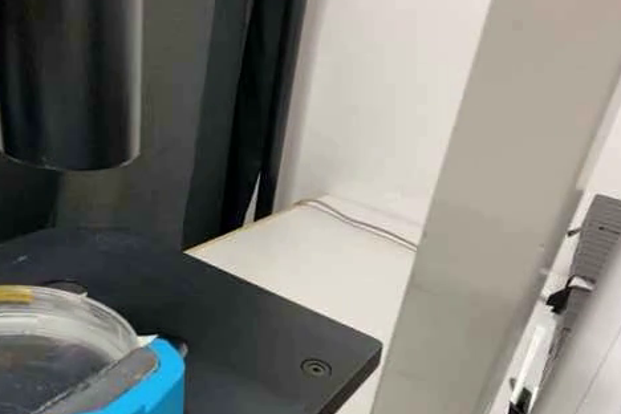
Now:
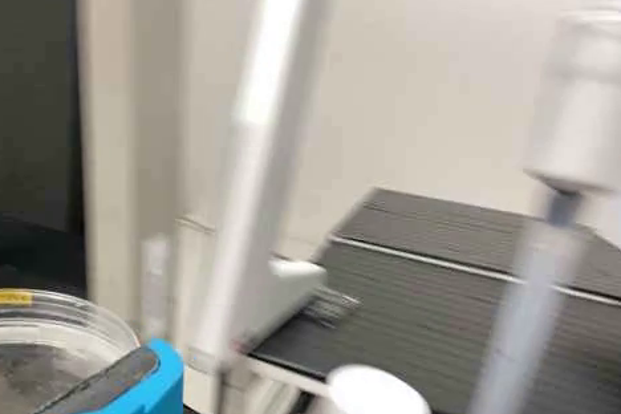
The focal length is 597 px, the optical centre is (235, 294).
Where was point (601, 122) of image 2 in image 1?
out of view
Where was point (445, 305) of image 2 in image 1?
out of view
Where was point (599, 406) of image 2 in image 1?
out of view
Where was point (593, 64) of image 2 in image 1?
out of view
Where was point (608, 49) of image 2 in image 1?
out of view
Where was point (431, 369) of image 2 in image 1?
out of view
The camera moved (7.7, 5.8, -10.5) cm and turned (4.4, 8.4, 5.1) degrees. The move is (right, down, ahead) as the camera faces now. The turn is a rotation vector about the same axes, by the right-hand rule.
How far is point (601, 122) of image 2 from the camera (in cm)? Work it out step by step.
Match in image 1: out of view, so can't triangulate
Estimated depth ~ 20.9 cm
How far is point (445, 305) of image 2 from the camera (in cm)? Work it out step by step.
Match in image 1: out of view, so can't triangulate
Estimated depth ~ 44.0 cm
